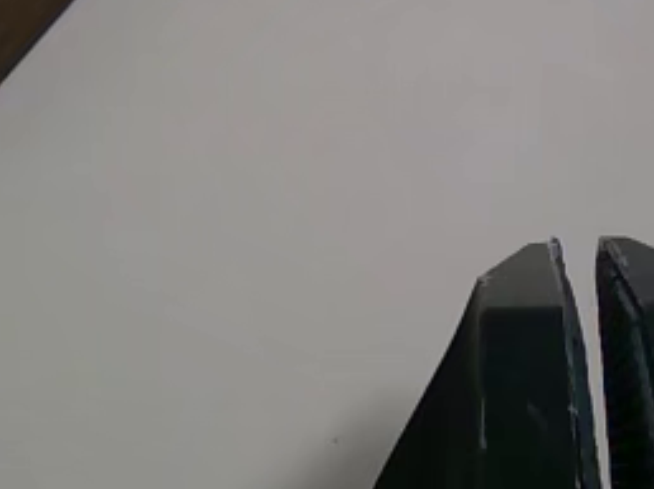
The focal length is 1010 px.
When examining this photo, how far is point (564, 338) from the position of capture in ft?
0.25

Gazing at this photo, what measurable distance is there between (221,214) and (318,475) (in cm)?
4.6

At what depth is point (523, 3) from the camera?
0.591 feet

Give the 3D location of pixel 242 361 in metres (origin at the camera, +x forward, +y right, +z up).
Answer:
(0.132, -0.010, -0.015)

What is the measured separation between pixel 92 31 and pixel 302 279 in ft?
0.23

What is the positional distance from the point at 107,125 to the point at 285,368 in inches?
2.26

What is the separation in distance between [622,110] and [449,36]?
0.03 metres

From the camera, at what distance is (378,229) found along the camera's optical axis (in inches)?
5.73

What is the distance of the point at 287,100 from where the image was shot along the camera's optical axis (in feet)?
0.55

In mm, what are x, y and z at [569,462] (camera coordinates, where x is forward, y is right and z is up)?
(65, 16, -14)

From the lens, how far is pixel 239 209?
0.15m

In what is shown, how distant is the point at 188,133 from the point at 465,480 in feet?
0.35

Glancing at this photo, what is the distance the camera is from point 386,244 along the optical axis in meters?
0.14

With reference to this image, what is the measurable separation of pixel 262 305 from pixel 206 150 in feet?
0.11

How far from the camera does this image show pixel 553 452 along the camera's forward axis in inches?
2.60

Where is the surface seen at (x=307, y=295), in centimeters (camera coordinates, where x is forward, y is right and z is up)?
(13.9, -0.2, -0.7)

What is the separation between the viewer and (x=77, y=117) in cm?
16.8

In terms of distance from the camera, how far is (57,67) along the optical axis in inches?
6.96
